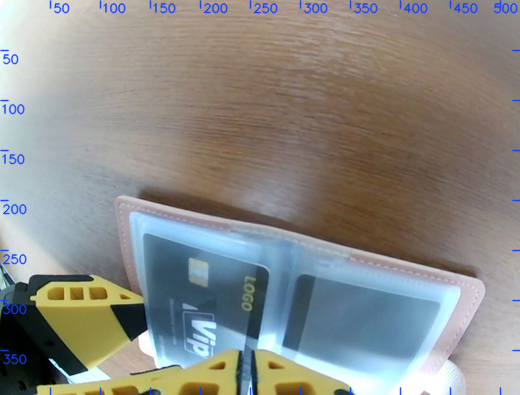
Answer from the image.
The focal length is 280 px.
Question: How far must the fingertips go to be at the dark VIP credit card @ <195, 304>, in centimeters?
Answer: ~3.4 centimetres.

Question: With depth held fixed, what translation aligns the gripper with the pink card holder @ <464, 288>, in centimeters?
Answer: 7.5 centimetres right and 2.7 centimetres up.

